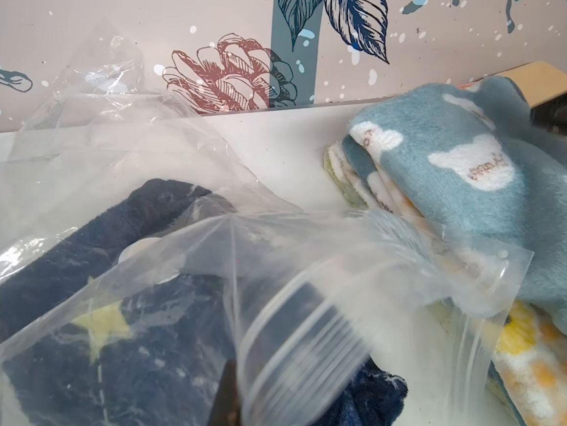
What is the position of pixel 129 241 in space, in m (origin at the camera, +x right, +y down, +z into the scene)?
(-0.176, 0.030, 0.356)

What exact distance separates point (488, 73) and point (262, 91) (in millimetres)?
463

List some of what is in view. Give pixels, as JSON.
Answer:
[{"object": "round white valve cap", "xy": [147, 260]}]

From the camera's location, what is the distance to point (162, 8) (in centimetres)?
44.7

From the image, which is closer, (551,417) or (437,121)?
(551,417)

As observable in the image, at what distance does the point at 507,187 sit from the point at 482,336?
0.120 metres

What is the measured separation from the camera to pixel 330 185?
19.08 inches

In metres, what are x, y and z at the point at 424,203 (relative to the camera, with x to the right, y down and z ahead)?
(0.124, -0.010, 0.317)

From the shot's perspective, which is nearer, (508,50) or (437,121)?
(437,121)

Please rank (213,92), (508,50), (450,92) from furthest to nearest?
(508,50) → (213,92) → (450,92)

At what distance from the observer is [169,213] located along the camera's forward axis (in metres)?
0.382

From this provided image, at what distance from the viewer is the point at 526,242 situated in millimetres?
286

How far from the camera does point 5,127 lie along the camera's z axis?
49.8 cm

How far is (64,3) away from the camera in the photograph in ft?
1.320

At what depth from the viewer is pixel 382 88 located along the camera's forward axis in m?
0.661

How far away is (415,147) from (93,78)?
0.479 metres

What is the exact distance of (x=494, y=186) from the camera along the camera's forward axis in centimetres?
31.4

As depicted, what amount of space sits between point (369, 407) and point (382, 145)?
0.225 meters
